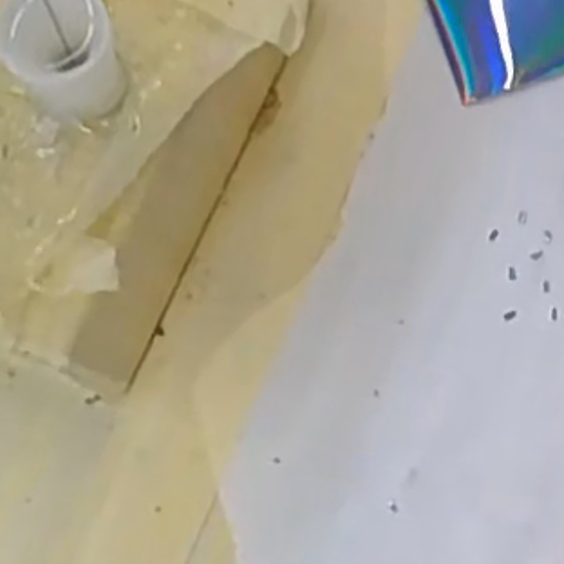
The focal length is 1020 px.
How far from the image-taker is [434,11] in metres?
0.182

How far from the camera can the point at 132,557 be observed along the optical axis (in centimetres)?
16.9

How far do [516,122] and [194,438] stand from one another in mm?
77

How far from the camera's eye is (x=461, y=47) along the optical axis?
0.181 meters

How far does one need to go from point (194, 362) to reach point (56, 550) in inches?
1.45

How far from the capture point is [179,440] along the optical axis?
172 mm

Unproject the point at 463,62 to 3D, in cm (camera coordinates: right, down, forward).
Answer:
(3.2, -3.9, 18.0)

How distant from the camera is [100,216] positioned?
0.145 m

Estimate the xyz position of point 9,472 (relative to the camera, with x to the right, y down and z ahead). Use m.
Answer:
(-0.044, 0.031, 0.174)

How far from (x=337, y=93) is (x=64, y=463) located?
0.078 metres

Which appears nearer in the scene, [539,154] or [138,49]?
[138,49]

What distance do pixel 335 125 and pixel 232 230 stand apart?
0.026 m

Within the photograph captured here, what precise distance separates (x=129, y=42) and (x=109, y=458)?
2.62 inches

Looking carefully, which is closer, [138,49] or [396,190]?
[138,49]

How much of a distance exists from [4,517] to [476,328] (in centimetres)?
8.3

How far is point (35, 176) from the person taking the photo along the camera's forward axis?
14.9 cm

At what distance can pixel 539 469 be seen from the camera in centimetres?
16.4

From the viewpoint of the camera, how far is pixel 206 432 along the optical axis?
0.562 feet

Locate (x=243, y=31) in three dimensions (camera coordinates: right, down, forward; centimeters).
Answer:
(-0.5, -3.6, 15.1)

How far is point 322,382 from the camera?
0.171 metres
